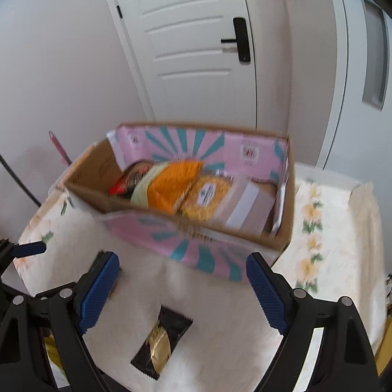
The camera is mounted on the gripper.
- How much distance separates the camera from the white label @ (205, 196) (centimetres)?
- 27.2 centimetres
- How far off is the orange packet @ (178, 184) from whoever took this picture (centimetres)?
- 25.8 centimetres
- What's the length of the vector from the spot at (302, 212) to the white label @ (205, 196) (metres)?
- 0.160 metres
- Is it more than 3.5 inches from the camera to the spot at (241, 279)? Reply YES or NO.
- YES
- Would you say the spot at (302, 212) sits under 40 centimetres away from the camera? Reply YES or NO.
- YES
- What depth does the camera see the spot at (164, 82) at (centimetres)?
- 104.8 centimetres
